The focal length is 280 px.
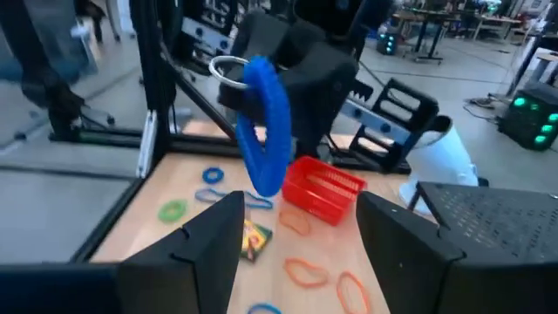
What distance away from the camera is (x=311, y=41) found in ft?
0.610

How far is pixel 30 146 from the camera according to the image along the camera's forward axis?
214.8cm

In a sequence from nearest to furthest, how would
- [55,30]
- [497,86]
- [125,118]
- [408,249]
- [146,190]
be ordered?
[408,249], [146,190], [55,30], [125,118], [497,86]

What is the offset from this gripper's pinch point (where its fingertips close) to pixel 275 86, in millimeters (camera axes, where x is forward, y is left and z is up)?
(3, 11, 46)

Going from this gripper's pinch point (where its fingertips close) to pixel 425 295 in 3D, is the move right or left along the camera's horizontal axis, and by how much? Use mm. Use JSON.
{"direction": "right", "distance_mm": 24}

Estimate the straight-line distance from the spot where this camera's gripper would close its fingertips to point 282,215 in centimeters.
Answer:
45.7

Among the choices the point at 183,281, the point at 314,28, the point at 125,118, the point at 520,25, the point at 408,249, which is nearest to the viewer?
the point at 183,281

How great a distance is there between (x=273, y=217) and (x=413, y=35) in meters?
6.427

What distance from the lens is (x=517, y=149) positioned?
2.866 m

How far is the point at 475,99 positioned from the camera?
3980 millimetres

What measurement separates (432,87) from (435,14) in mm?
2053

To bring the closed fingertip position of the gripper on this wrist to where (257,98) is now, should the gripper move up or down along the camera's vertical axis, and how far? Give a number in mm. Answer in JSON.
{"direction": "up", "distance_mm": 42}

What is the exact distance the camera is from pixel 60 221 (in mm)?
1555

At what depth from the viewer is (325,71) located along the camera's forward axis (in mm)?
160

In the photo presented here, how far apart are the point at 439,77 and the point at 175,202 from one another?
5481mm

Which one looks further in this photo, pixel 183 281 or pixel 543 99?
pixel 543 99

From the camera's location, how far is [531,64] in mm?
3353

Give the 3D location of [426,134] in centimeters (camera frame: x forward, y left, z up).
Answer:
(56.9, -30.0, 4.2)

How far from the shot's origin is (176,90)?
679 mm

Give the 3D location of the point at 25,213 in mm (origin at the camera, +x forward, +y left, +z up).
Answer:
(1583, 1420, -324)

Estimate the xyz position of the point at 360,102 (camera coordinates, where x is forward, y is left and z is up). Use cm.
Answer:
(19.0, -5.5, 3.6)

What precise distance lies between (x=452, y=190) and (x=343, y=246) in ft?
0.653

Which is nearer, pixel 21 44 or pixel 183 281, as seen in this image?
pixel 183 281

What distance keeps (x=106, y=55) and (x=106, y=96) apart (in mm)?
1768

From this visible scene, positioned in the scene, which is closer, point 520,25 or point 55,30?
point 55,30

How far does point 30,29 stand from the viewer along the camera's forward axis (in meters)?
0.595

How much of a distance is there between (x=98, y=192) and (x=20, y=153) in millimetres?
833
